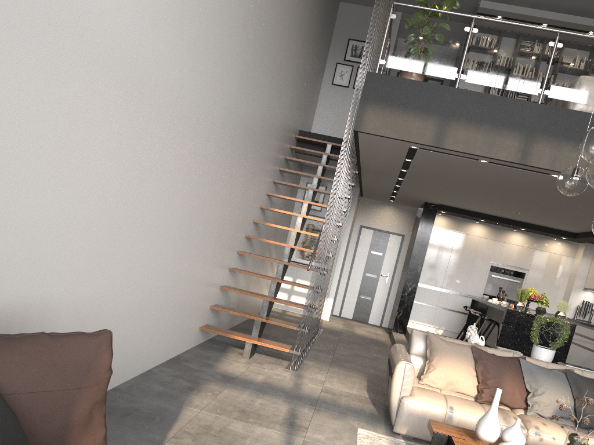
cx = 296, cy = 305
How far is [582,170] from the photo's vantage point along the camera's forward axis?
320 cm

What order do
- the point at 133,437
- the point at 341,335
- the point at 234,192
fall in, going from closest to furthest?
1. the point at 133,437
2. the point at 234,192
3. the point at 341,335

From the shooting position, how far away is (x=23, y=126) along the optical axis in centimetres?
229

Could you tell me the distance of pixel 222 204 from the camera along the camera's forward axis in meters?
5.44

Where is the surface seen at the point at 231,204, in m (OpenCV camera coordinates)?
(-0.75, -1.14, 5.75)

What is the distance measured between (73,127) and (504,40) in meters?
4.40

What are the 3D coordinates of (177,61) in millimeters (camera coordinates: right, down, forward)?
(-850, -1741, 3619)

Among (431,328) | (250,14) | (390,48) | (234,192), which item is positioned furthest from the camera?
(431,328)

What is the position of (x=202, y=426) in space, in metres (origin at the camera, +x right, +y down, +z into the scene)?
(-0.66, 0.84, 3.53)

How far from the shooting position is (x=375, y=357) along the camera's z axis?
748 cm

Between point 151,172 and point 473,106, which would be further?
point 473,106

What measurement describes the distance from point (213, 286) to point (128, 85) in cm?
302

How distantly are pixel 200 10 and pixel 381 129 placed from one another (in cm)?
219

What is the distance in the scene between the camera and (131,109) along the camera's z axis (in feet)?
10.4

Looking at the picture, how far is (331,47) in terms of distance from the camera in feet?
31.7

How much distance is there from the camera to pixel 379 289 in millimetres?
11114

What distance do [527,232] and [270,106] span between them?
5.78m

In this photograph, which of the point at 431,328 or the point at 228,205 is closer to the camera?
the point at 228,205

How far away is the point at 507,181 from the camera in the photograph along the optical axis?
6074mm

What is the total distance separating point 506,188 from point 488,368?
296cm

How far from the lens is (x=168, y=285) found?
4.48 m

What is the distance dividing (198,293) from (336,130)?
576 centimetres

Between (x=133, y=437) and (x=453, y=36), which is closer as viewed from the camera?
(x=133, y=437)
